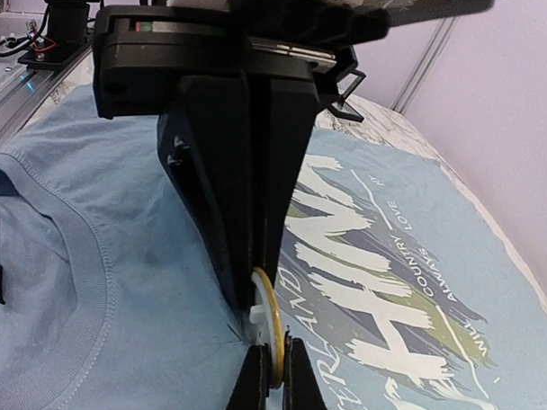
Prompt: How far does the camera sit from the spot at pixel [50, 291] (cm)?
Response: 12.3cm

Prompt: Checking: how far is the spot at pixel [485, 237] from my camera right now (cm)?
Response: 39.5cm

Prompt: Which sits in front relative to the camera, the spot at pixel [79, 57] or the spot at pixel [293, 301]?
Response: the spot at pixel [293, 301]

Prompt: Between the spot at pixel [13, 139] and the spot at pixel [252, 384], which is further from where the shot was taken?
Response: the spot at pixel [13, 139]

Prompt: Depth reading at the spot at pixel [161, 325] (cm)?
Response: 14.0cm

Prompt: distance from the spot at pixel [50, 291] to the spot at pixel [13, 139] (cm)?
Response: 12.2cm

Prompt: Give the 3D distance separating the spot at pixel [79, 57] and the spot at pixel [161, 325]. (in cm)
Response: 38.3cm

